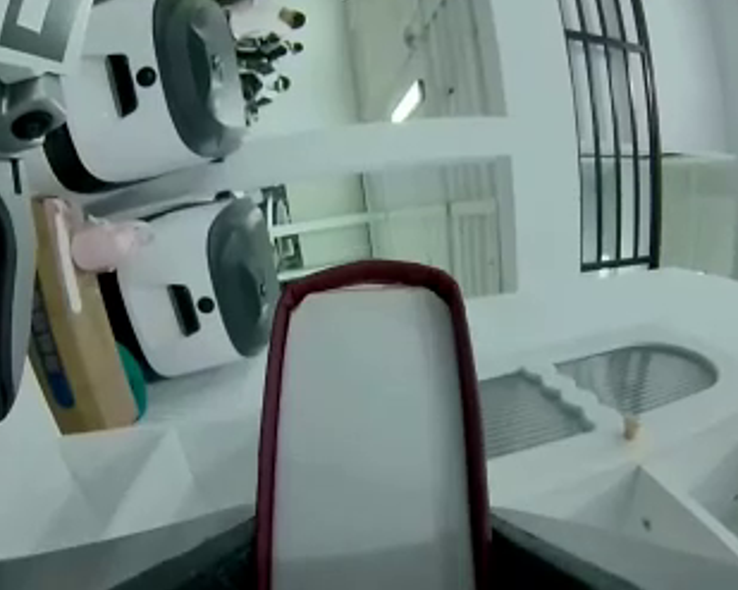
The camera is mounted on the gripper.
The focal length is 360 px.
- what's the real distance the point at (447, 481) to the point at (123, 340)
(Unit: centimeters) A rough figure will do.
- about 128 cm
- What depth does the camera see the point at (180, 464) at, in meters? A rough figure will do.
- about 0.50 m
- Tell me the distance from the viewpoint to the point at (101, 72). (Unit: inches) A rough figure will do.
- about 29 in
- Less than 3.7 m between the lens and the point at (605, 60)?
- yes
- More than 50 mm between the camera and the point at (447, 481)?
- yes
